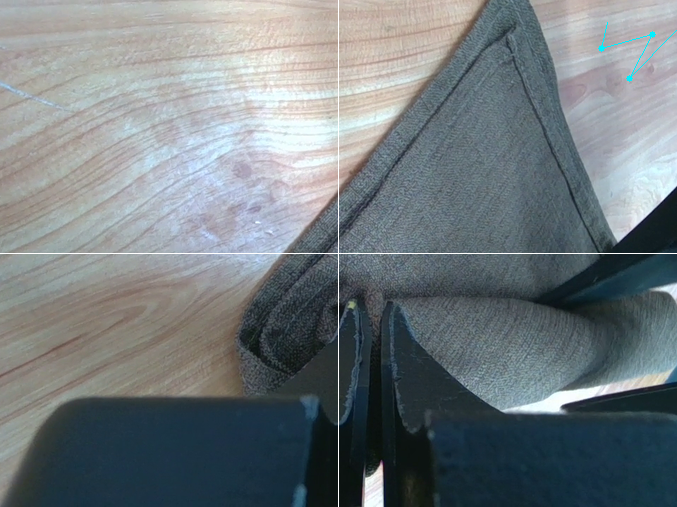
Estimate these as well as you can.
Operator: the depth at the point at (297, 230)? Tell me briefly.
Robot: That's 5.8 inches.
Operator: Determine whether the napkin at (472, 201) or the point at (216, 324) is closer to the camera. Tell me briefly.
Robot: the point at (216, 324)
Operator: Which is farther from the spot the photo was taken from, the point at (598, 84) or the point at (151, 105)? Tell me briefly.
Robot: That would be the point at (598, 84).
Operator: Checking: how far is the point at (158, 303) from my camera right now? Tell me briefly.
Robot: Its depth is about 5.0 inches.
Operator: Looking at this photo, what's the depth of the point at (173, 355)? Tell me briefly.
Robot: Around 5.1 inches.
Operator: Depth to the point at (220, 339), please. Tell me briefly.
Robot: The camera is 5.4 inches from the point at (220, 339).
